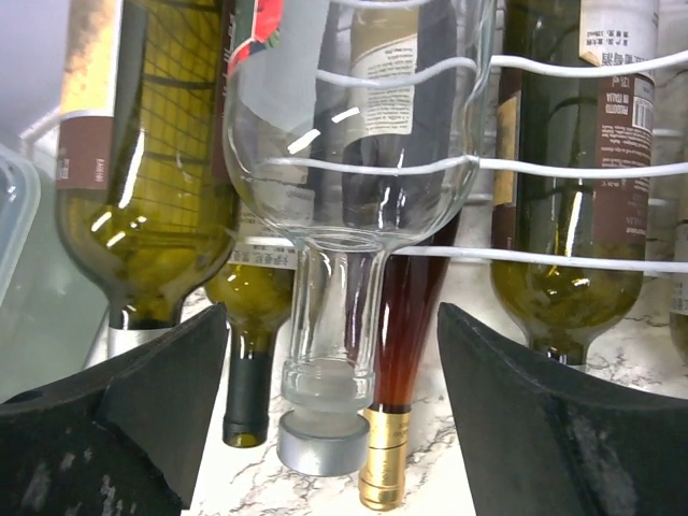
Cropping slivers off the image's lower edge, which object is lost sooner, the wine bottle at x=414, y=278 or the white label at x=617, y=27?
the wine bottle
If the wine bottle at x=414, y=278 got shoved toward the white label at x=617, y=27, would it move to the right from the camera's view?
yes
If the photo were read like a map with north at the top, which of the wine bottle at x=414, y=278 or the white label at x=617, y=27 would be further north?
the white label
If the wine bottle at x=414, y=278 slid into the white label at x=617, y=27, which way would the white label at x=617, y=27 get knocked from the camera's view, left or right?
right
